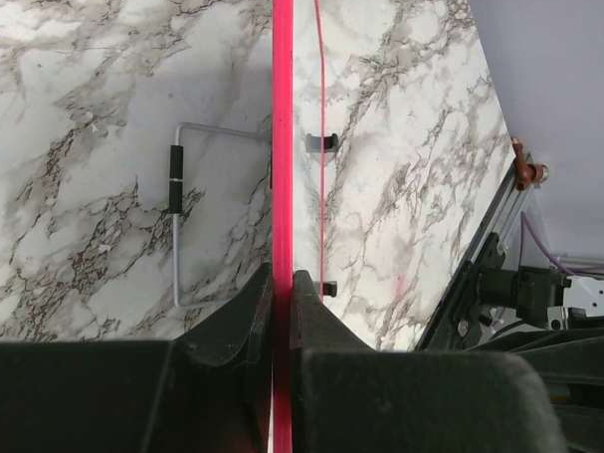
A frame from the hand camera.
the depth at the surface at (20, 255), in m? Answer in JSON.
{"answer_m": 0.250}
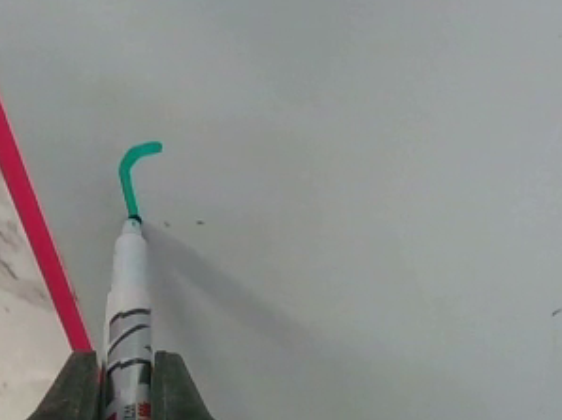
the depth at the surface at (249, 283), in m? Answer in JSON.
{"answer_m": 0.194}
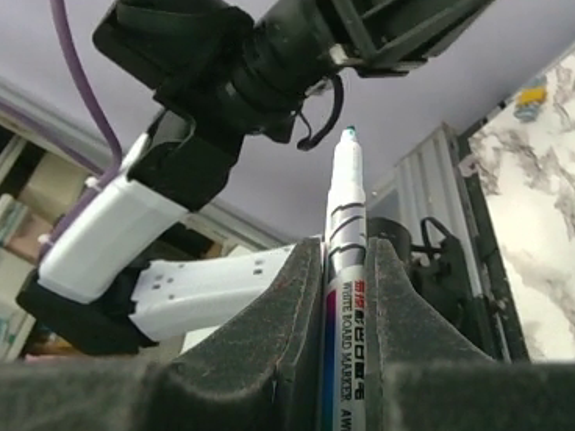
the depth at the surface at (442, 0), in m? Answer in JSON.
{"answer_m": 0.292}
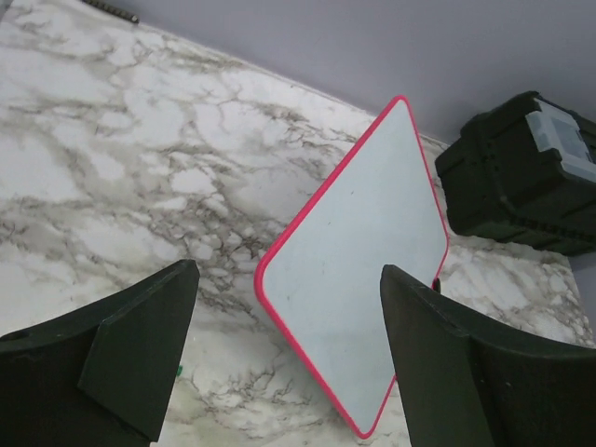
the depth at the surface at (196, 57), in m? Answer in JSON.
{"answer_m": 0.575}
